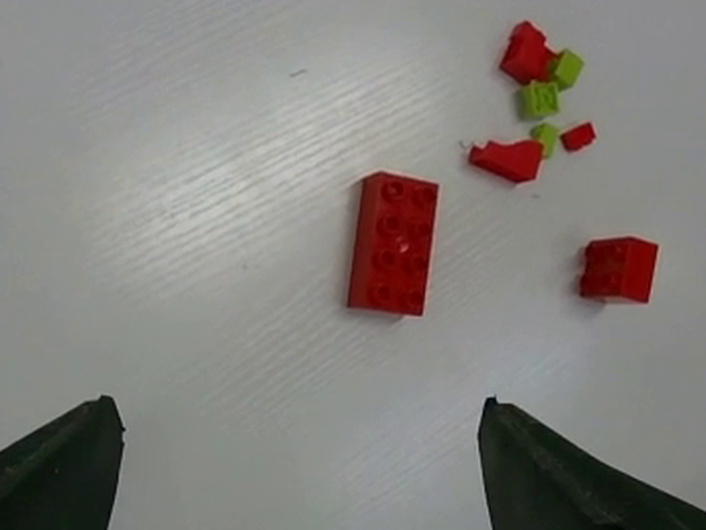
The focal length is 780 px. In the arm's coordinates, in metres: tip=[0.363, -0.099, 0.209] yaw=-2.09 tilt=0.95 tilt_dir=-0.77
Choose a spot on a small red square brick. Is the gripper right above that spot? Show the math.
Small red square brick: pixel (619, 267)
Where the gripper would land: (162, 382)
Error right in the picture: about 0.226 m
Error up in the picture: about 0.054 m
Picture right, in the arm's axes = (cos(yaw), sin(yaw)) = (cos(-2.09), sin(-2.09)) = (-0.496, -0.868)
Picture up, in the arm's axes = (-sin(yaw), cos(yaw)) = (0.868, -0.496)
Move = error right * picture right + error up * picture up = 0.226 * (-0.496, -0.868) + 0.054 * (0.868, -0.496) = (-0.065, -0.223) m
New position = tip + move = (0.363, -0.099) + (-0.065, -0.223) = (0.298, -0.322) m
Length of the move = sqrt((-0.065)^2 + (-0.223)^2) = 0.232 m
Lined up (within 0.02 m)? 0.232 >= 0.02, so no
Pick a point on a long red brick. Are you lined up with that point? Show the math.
Long red brick: pixel (394, 244)
Where the gripper would land: (162, 382)
Error right in the picture: about 0.103 m
Error up in the picture: about 0.062 m
Picture right, in the arm's axes = (cos(yaw), sin(yaw)) = (cos(-2.09), sin(-2.09)) = (-0.496, -0.868)
Picture up, in the arm's axes = (-sin(yaw), cos(yaw)) = (0.868, -0.496)
Move = error right * picture right + error up * picture up = 0.103 * (-0.496, -0.868) + 0.062 * (0.868, -0.496) = (0.003, -0.120) m
New position = tip + move = (0.363, -0.099) + (0.003, -0.120) = (0.366, -0.219) m
Length of the move = sqrt(0.003^2 + (-0.120)^2) = 0.120 m
Lined up (within 0.02 m)? 0.120 >= 0.02, so no
